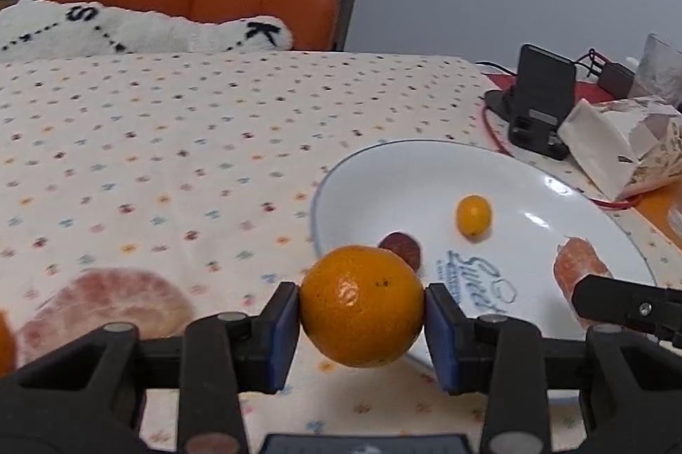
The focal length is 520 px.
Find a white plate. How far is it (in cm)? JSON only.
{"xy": [403, 186], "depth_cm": 33.4}
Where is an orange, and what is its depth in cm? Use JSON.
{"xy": [360, 296], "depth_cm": 14.0}
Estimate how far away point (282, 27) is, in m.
0.709
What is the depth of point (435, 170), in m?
0.347
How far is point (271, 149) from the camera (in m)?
0.377
